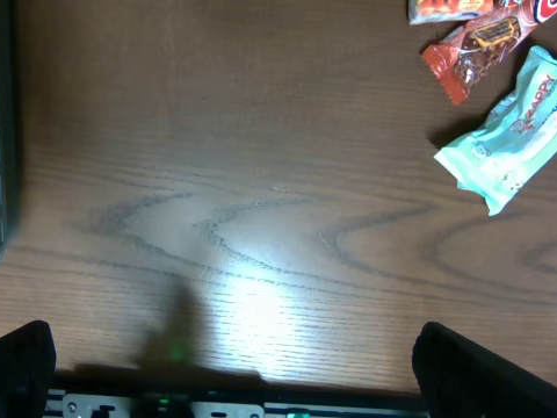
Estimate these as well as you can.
(1) sideways move needed to align with the pale teal pack at pixel [493, 158]?
Solution: Right: 20.4 cm.
(2) How much higher or lower than the tool line is the red-and-orange snack packet at pixel [460, 58], as seen by the wrist camera?
Solution: Up: 5.0 cm.
(3) Along the gripper's pointing direction, how far is the fingertip plane from the pale teal pack at pixel [493, 158]?
Solution: Approx. 21.0 cm.
(4) Report the distance the red-and-orange snack packet at pixel [460, 58] lies ahead of the fingertips along the gripper's heading.
Solution: Approx. 24.7 cm.
(5) Right or left: which way to slide the gripper toward the red-and-orange snack packet at pixel [460, 58]?
Solution: Right.
